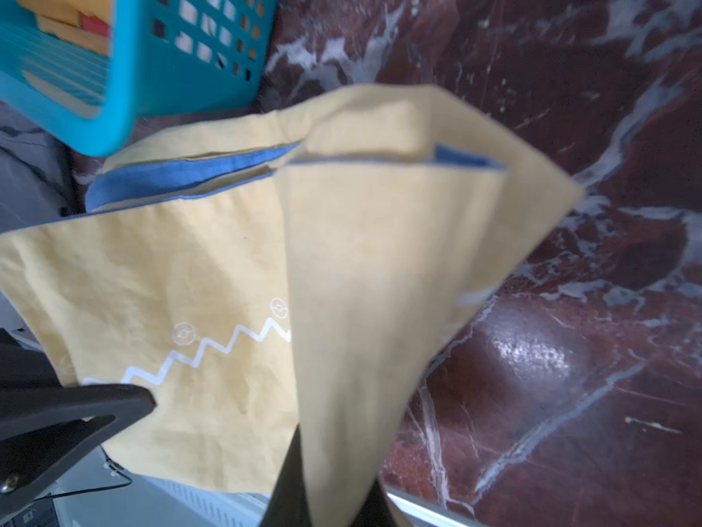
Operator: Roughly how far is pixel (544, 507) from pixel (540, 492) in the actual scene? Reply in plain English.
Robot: Straight line: 9 millimetres.
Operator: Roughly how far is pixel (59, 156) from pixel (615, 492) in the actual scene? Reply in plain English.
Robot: Straight line: 531 millimetres.
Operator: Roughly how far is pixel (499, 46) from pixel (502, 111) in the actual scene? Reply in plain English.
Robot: Straight line: 27 millimetres.
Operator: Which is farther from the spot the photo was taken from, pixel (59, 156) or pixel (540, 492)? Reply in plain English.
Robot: Pixel (59, 156) is farther.
